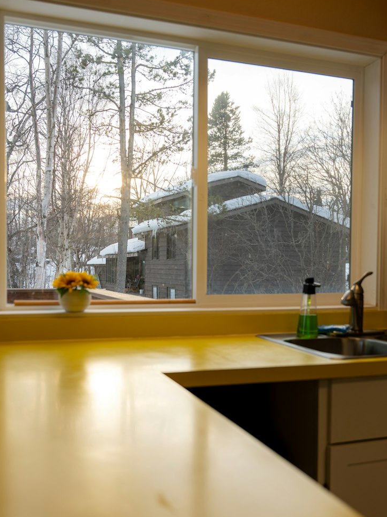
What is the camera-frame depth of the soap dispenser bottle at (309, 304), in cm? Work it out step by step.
Edge pixels: (309, 277), (307, 338)
True span across the view ~ 23.8 cm
Span in pixels = sqrt((309 - 307)**2 + (338 - 277)**2) = 61 px
Focal length ~ 580 px
Depth = focal length * true span / span in pixels = 580 * 23.8 / 61 = 226.3 cm
